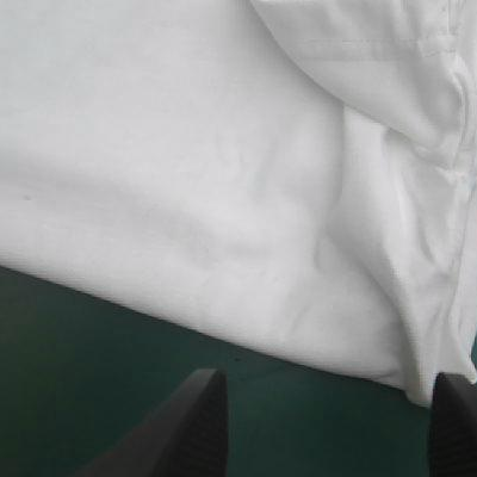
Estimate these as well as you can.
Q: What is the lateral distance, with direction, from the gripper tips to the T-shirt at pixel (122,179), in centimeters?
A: 8.4 cm to the left
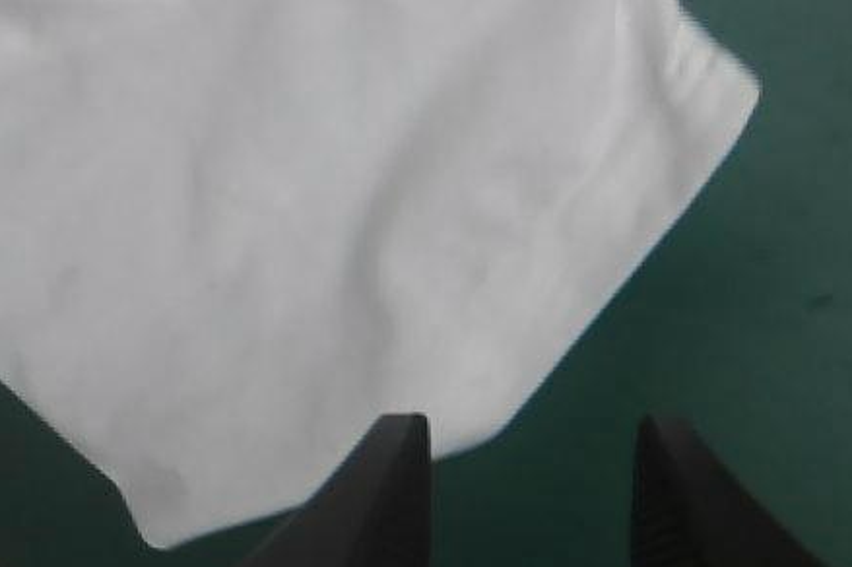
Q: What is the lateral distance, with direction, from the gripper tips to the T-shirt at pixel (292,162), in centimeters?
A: 6.0 cm to the left
